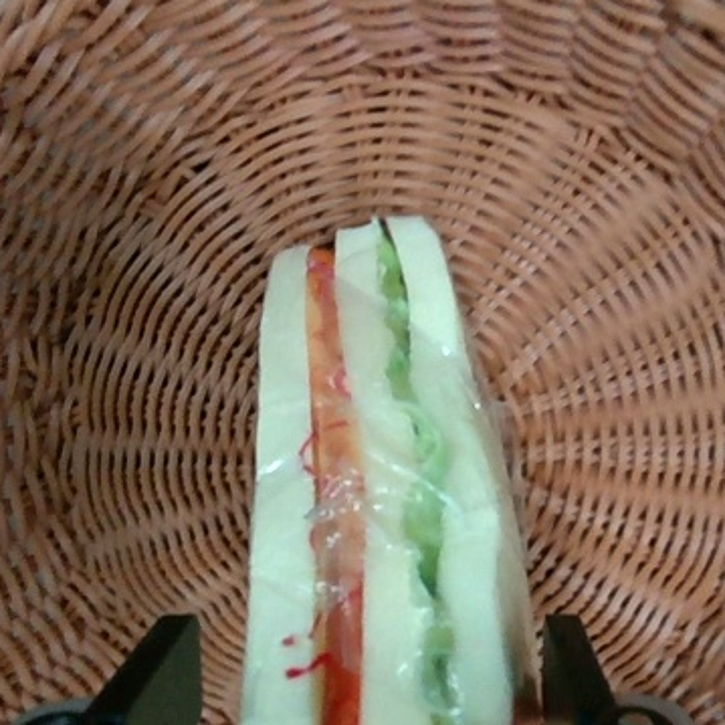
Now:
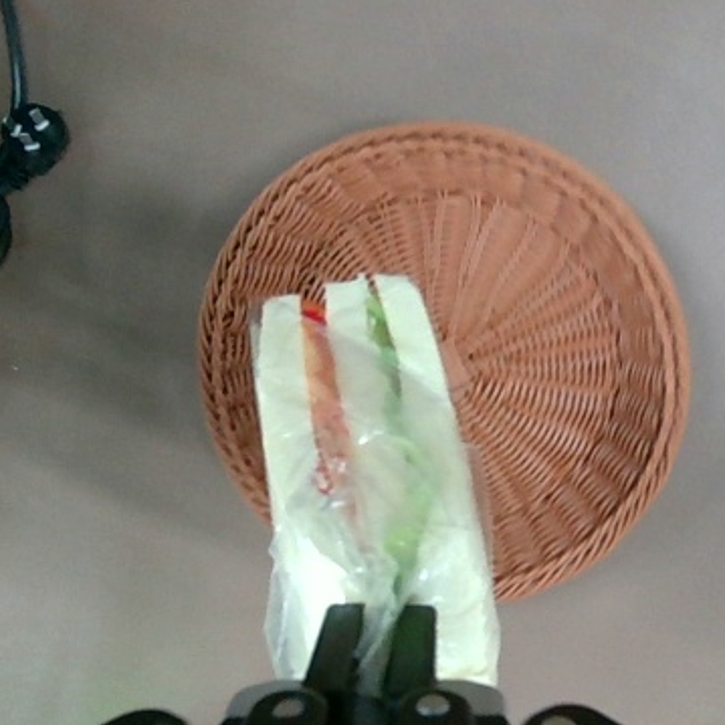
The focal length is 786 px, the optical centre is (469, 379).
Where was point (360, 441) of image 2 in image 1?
moved
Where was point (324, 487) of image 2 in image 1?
moved
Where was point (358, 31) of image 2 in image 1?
out of view
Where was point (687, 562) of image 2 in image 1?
out of view
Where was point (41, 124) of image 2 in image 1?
out of view
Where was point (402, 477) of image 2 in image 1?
moved
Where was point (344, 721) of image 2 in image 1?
on the gripper
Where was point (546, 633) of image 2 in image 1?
out of view
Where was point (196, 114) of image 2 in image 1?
out of view
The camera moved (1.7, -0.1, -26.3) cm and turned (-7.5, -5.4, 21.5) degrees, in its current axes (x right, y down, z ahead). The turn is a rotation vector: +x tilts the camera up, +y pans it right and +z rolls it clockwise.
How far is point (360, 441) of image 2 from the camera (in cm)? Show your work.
In image 1: it moved, so can't triangulate
Estimated depth ≈ 19.2 cm
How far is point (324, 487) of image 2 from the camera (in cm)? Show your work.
In image 1: it moved, so can't triangulate
Estimated depth ≈ 18.2 cm
